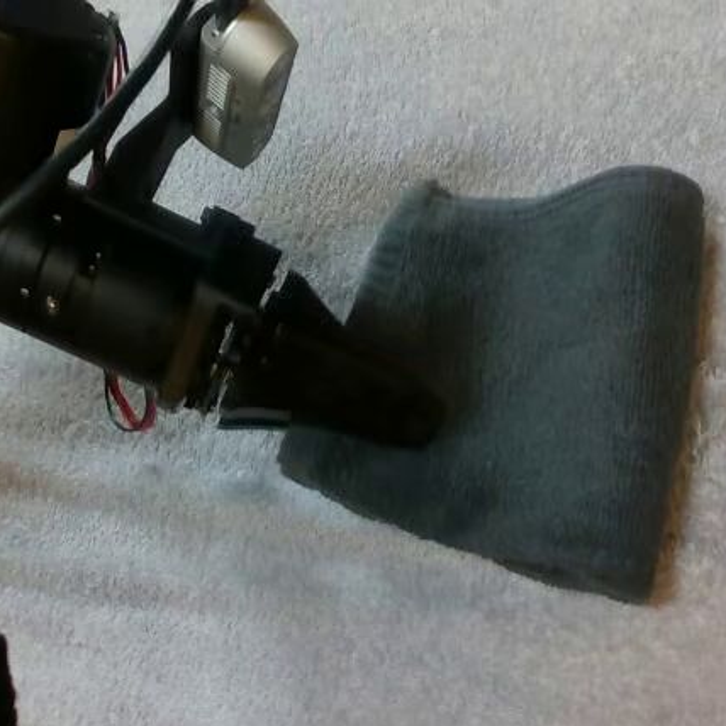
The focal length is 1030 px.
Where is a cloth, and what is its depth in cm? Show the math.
Location: (547, 312)
Edge pixels: (459, 548), (547, 197)
Size in pixels = √((547 - 459)² + (548 - 197)²) = 362 px
Actual size ≈ 13.8 cm
Distance = focal length × actual size / size in pixels = 1030 × 13.8 / 362 = 39.3 cm
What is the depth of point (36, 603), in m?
0.465
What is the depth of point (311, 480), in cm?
40.2
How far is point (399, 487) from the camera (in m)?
0.381
